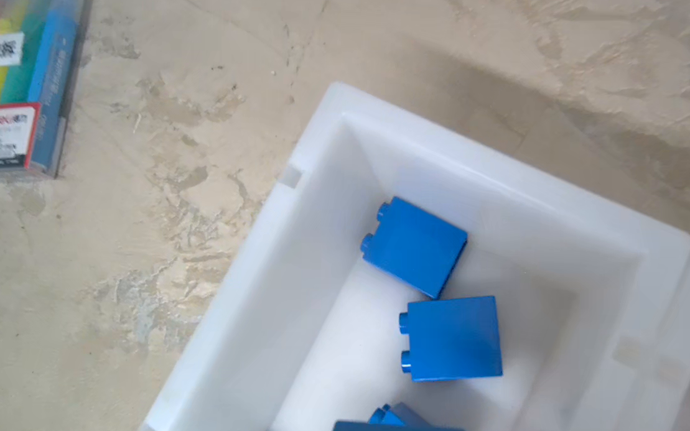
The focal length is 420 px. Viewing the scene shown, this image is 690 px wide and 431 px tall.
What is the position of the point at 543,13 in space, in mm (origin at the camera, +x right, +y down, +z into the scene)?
(107, -100, 225)

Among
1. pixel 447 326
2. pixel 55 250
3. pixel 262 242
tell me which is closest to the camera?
pixel 262 242

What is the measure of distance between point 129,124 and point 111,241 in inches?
2.73

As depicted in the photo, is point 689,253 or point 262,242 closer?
point 689,253

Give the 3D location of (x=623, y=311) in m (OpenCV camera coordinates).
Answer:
(0.076, 0.024, 0.105)

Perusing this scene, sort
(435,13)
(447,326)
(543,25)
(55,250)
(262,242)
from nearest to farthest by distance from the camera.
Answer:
1. (262,242)
2. (447,326)
3. (543,25)
4. (435,13)
5. (55,250)

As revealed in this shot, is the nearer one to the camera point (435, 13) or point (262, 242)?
point (262, 242)

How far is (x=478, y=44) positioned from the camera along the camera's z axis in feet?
0.757

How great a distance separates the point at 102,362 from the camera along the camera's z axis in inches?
9.41

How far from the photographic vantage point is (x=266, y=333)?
161 millimetres

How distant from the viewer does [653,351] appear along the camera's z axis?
0.328 ft

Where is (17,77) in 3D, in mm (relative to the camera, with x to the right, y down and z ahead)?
(-198, -77, 292)

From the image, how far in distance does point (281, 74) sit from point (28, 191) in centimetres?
17.2

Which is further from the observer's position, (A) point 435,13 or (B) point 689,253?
(A) point 435,13

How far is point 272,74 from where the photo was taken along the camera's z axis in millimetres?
263

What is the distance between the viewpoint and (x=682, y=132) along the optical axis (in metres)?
0.187

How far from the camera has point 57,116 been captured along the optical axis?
0.291 metres

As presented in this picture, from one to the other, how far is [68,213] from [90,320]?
65 mm

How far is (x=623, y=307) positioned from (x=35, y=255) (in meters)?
0.307

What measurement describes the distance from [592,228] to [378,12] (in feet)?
0.613

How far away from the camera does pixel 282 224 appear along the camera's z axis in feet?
0.470

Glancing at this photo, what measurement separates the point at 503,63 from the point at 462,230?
0.096 m

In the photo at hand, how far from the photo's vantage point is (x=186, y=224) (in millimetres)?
250
